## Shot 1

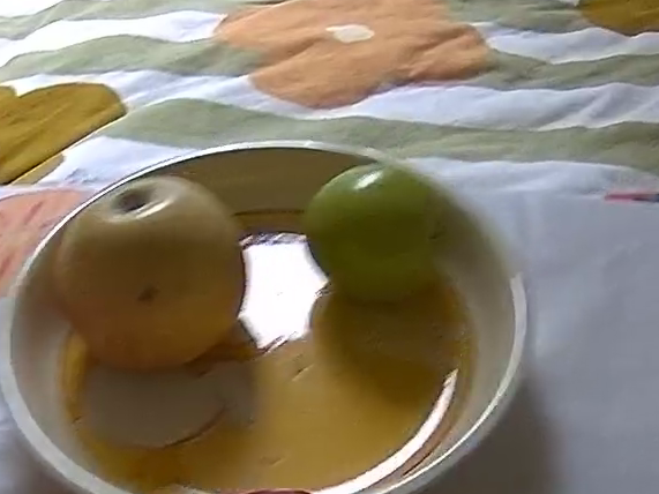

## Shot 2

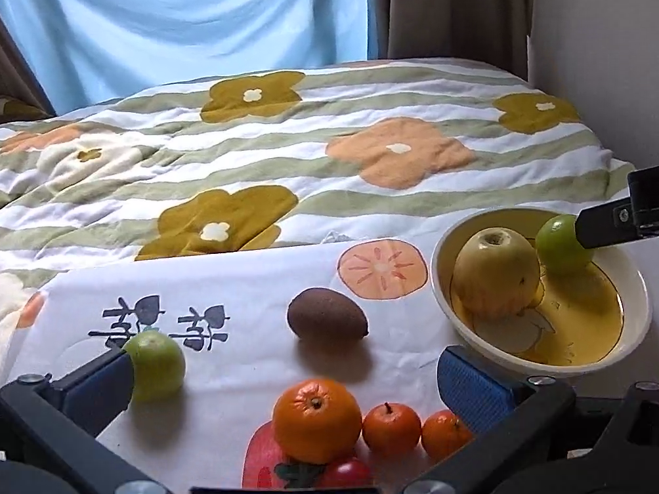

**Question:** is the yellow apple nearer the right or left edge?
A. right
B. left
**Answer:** A

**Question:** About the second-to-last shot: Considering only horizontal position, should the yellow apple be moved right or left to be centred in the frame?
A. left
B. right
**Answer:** B

